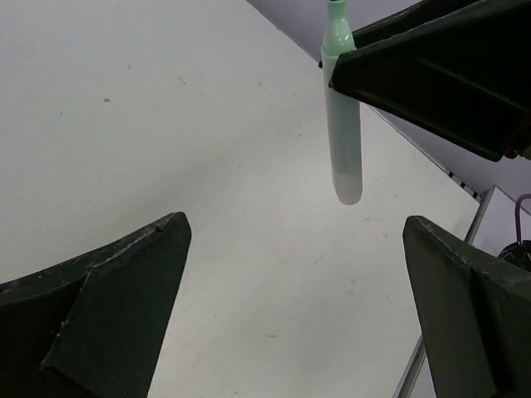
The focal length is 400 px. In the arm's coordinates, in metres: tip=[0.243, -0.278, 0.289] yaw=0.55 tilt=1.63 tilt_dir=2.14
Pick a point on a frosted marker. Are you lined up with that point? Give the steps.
Frosted marker: pixel (344, 124)
Going straight down, the gripper lands at: (163, 396)
Offset right in the image ~ 0.016 m
Offset up in the image ~ 0.050 m
Image right, in the arm's axes = (cos(yaw), sin(yaw)) = (cos(0.55), sin(0.55)) = (0.853, 0.523)
Image up, in the arm's axes = (-sin(yaw), cos(yaw)) = (-0.523, 0.853)
Move = offset right * image right + offset up * image up = 0.016 * (0.853, 0.523) + 0.050 * (-0.523, 0.853) = (-0.013, 0.051) m
Goal = tip + move = (0.243, -0.278) + (-0.013, 0.051) = (0.230, -0.227) m
Distance to move = sqrt((-0.013)**2 + 0.051**2) = 0.053 m
Lined up (within 0.02 m)? 0.053 >= 0.02, so no
